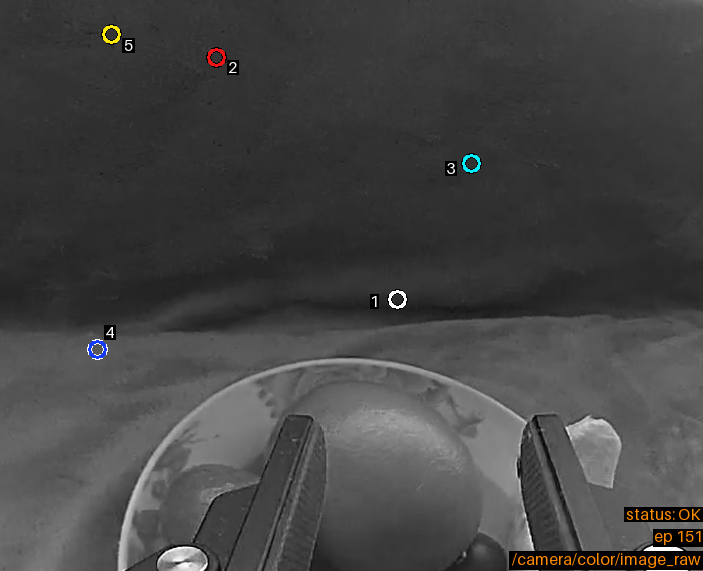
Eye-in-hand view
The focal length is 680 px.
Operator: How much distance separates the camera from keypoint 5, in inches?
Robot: 8.2
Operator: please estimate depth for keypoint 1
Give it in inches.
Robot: 13.4
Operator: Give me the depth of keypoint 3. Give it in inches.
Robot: 11.7
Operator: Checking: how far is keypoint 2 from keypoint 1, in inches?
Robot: 6.3
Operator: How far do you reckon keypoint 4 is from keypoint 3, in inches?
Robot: 7.2
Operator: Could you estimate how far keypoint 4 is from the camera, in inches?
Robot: 10.6
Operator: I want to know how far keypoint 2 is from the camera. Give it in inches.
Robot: 8.9
